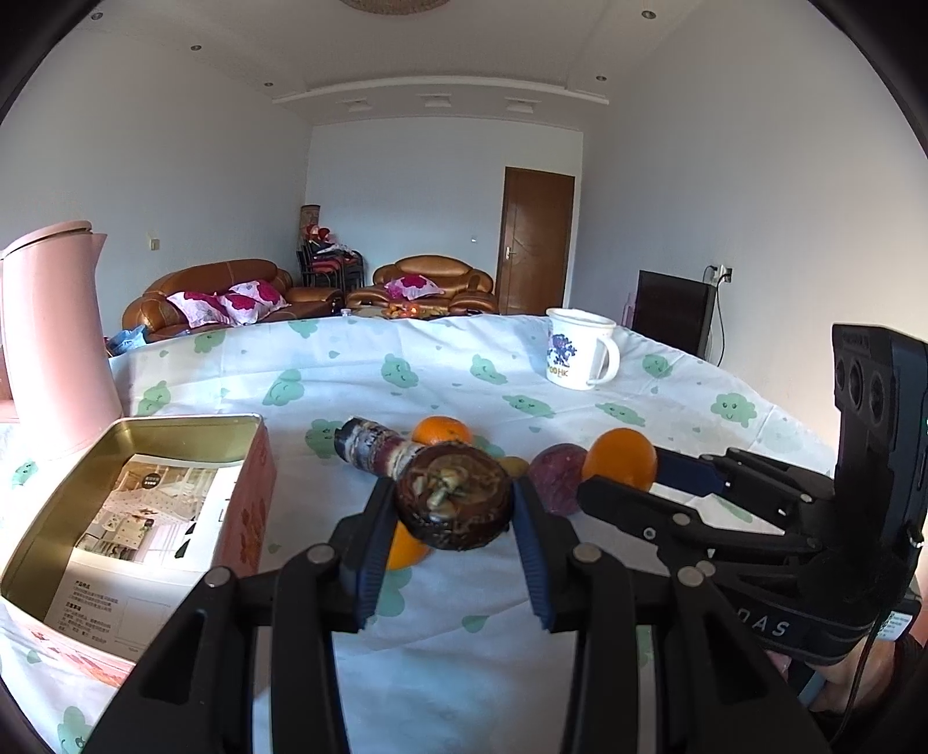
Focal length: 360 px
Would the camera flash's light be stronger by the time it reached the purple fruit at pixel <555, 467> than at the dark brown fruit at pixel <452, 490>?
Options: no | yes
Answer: no
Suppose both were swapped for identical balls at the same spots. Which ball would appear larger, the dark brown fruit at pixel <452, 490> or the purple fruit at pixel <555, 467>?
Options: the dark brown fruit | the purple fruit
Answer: the dark brown fruit
